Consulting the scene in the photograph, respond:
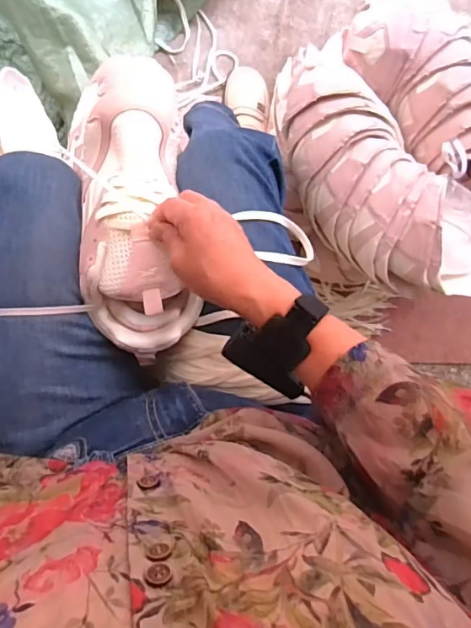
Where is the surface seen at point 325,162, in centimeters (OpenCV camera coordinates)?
(13.0, -22.0, 67.3)

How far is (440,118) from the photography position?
2.238 ft

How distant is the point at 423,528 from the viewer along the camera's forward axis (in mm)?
267

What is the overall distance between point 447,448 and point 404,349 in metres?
0.751

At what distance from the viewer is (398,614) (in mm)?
190

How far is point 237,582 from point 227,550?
1.5cm

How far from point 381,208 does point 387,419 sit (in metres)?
0.430

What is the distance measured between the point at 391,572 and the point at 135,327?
31.1 centimetres

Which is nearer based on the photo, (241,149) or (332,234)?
(241,149)

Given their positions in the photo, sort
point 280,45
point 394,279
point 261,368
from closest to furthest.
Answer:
point 261,368 < point 394,279 < point 280,45

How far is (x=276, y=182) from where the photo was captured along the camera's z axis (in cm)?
52.4

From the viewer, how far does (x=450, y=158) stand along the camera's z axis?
67.7 cm

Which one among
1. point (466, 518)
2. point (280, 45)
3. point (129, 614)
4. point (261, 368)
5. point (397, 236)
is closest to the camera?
point (129, 614)

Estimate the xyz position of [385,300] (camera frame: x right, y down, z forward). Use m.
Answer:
(0.305, -0.030, 0.969)

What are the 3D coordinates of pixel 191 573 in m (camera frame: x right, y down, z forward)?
(-0.019, 0.109, 0.207)

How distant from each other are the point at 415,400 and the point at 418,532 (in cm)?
7.4

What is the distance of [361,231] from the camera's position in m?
0.680

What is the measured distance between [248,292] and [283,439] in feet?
0.348

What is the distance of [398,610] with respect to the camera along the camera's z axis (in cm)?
19.1

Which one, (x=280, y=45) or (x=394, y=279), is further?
(x=280, y=45)

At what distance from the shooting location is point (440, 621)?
198 mm

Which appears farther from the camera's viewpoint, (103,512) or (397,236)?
(397,236)

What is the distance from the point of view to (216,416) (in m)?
0.359
